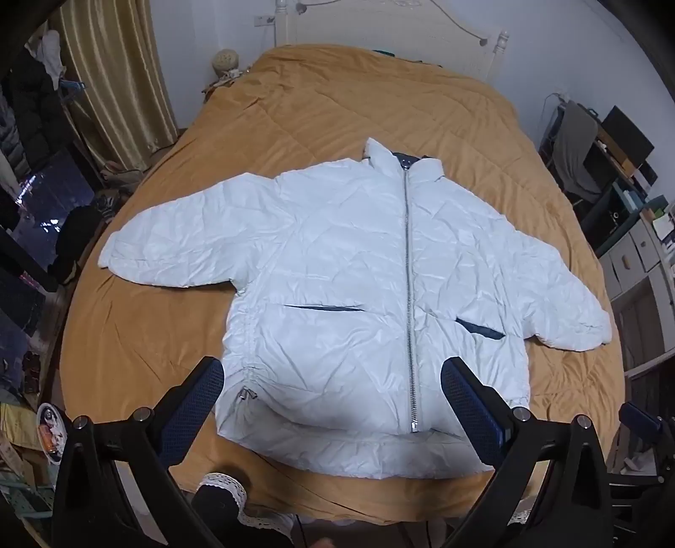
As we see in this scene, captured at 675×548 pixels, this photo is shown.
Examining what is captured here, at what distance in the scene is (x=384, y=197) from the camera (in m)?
0.608

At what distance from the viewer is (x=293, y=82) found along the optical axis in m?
0.937

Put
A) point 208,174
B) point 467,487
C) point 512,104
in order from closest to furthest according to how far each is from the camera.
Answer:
point 467,487
point 208,174
point 512,104

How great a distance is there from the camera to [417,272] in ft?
1.727

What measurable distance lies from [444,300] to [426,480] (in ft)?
1.163

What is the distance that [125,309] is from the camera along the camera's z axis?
431 millimetres

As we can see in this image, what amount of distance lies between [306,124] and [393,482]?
3.265ft

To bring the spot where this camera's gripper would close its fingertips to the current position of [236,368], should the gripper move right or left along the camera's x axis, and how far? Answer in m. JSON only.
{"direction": "left", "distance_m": 0.161}

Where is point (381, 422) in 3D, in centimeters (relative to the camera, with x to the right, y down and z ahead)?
(7.9, 22.2, 36.9)

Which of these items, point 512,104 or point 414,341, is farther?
point 512,104

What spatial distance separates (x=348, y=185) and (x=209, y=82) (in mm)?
1719

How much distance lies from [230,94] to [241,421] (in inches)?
44.54

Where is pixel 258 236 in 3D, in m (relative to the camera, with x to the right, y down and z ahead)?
(-0.154, -0.099, 0.530)

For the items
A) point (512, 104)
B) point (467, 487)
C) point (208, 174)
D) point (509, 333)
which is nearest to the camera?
point (467, 487)

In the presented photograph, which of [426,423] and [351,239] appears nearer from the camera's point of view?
[426,423]

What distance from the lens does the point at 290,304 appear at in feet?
1.549

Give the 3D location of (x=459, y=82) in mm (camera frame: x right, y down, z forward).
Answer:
(777, -1222, 1081)

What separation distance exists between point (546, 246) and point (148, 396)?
1.028 meters

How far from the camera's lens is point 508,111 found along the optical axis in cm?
103.9

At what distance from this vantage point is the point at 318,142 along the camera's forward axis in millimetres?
713

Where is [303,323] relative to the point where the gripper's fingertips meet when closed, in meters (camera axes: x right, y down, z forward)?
(-0.049, 0.035, 0.325)

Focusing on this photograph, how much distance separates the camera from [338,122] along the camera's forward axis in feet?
2.568

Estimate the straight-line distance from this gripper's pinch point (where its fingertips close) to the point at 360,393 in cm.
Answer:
30.6

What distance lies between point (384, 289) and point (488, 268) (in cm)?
25.9

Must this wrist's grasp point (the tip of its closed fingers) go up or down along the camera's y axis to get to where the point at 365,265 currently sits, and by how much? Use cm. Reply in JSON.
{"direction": "up", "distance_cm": 7.1}

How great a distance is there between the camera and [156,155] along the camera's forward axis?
1518 mm

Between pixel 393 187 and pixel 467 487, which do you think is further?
pixel 393 187
